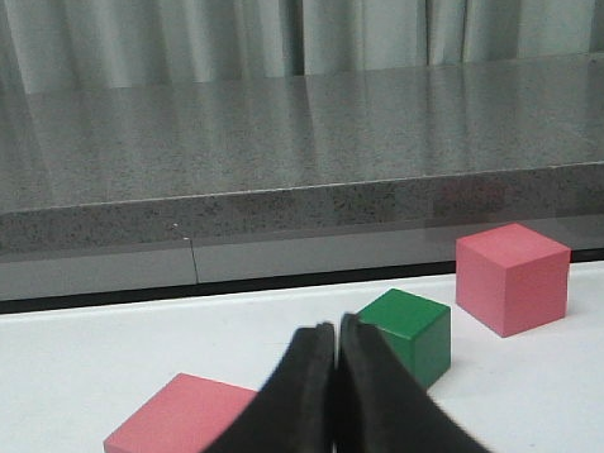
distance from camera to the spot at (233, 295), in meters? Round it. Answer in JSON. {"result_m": 0.57}
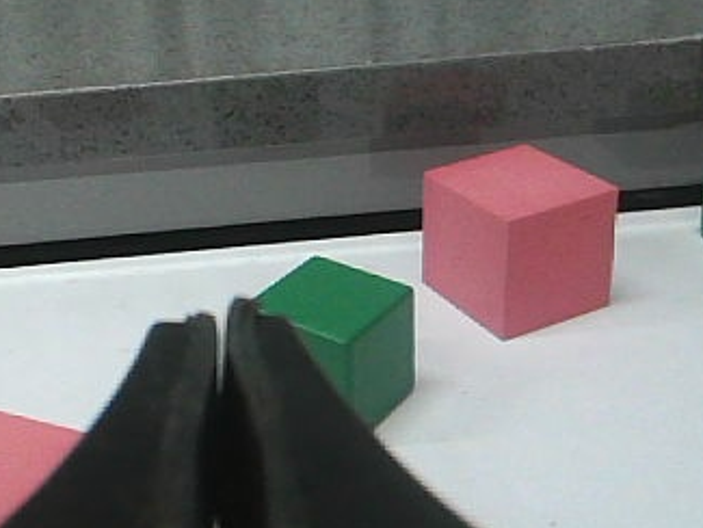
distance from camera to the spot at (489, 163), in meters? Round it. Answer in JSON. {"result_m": 0.50}
